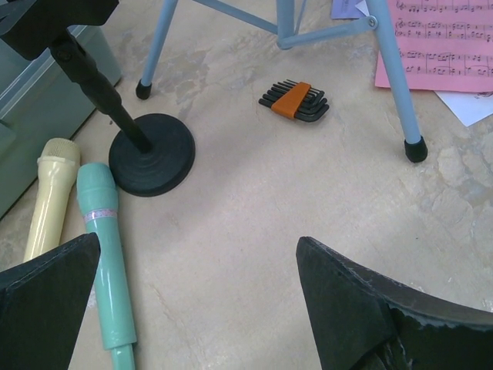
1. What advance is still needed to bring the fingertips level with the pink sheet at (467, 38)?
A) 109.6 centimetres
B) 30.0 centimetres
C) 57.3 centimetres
B
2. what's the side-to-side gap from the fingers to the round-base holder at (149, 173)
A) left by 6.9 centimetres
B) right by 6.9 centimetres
A
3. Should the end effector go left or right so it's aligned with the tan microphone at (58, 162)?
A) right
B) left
B
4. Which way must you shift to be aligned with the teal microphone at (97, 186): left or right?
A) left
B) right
A
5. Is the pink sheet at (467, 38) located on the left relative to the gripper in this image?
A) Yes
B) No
B
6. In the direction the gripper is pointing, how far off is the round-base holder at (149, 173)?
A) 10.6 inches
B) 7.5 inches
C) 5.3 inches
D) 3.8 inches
B
